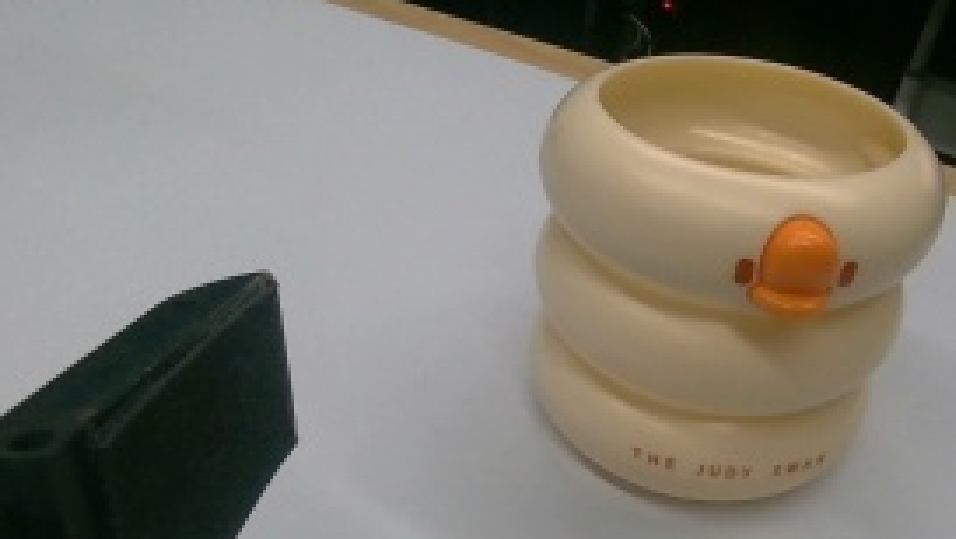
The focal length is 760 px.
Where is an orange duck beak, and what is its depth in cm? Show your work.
Pixel: (796, 264)
Edge pixels: (759, 307), (831, 236)
Span in pixels = sqrt((831 - 759)**2 + (307 - 236)**2) = 101 px
Physical span ~ 2.1 cm
Distance = focal length * physical span / span in pixels = 760 * 2.1 / 101 = 15.8 cm
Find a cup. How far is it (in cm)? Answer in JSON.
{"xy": [723, 285], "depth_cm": 16.3}
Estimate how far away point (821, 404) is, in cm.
19.3
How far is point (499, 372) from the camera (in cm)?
25.2
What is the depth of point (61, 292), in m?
0.265
